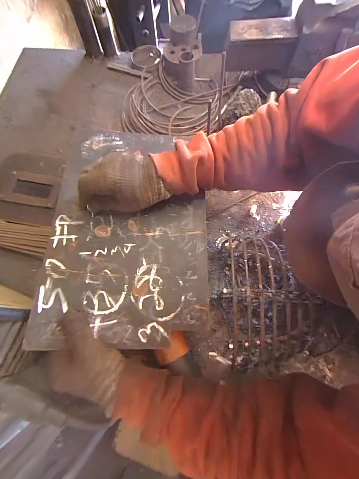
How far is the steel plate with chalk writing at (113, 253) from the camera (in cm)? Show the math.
Endpoints: (119, 132), (119, 349)
Physical size ≈ 37.2 cm
Apparent size = 349 − 132 = 217 px
Focal length ≈ 210 px
Distance = focal length × physical size ÷ apparent size = 210 × 37.2 ÷ 217 = 36.0 cm
